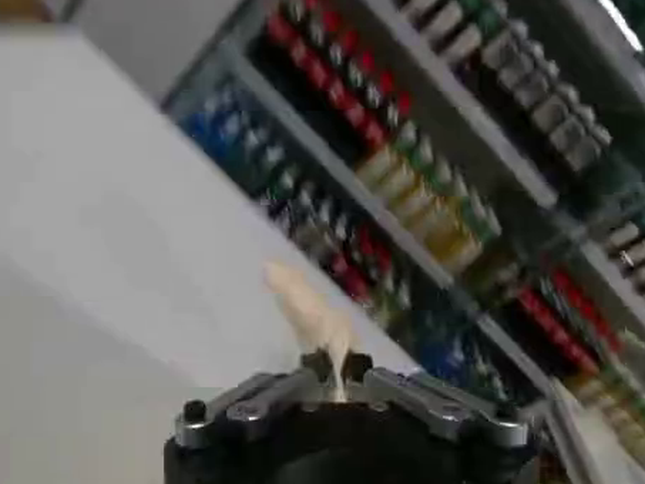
The camera is separated from the spot at pixel [494, 318] by 1.41 m.
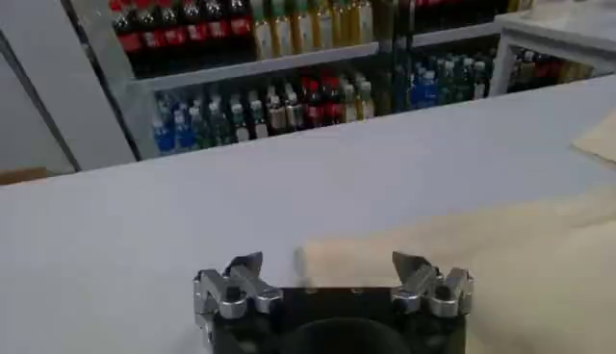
The camera is separated from the spot at pixel [202, 219] by 0.33 m.
